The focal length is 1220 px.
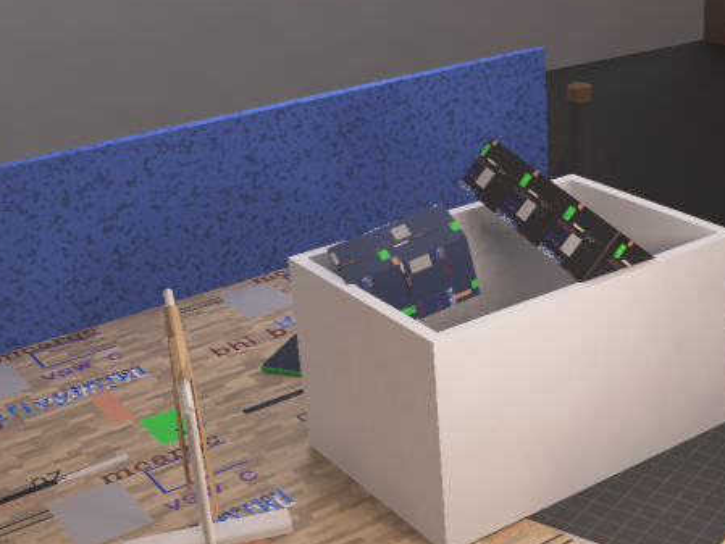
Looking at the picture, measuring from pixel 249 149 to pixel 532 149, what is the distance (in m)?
0.517

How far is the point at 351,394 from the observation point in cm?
121.4

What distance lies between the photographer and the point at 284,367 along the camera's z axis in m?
1.500

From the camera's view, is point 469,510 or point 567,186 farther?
point 567,186

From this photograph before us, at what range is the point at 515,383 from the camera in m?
1.112

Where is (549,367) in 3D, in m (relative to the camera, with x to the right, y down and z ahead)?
(0.175, 0.089, 1.130)

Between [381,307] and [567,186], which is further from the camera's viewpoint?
[567,186]

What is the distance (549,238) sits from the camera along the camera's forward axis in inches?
46.38

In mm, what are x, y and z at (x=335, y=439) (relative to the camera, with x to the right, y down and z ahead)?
(-28, 175, 1277)

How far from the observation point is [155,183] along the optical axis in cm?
166.6

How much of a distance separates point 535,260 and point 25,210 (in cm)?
64.9

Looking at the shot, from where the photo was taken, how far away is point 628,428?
3.992ft

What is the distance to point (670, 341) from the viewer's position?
121.2cm

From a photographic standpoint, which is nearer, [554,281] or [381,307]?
[381,307]

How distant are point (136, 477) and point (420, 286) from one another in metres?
0.373

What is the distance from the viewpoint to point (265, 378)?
4.905 feet

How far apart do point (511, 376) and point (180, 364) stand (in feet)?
1.049
